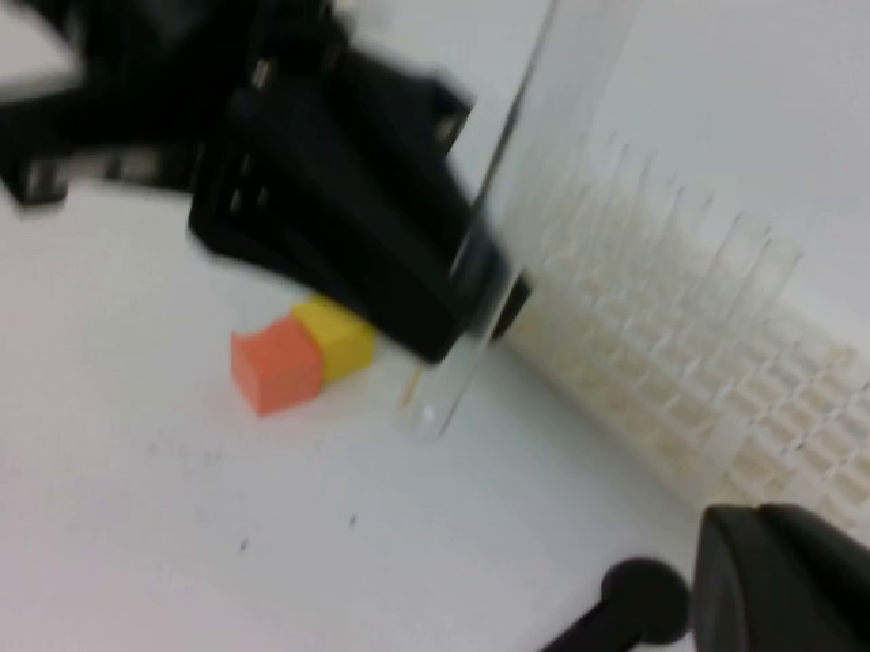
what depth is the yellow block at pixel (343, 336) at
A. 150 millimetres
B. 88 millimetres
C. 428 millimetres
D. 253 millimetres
C
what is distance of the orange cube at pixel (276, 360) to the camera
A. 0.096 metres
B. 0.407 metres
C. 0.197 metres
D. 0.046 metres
B
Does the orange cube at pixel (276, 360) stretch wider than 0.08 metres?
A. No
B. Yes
A
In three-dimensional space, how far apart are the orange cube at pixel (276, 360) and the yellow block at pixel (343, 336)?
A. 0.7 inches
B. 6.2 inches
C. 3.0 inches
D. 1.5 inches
D
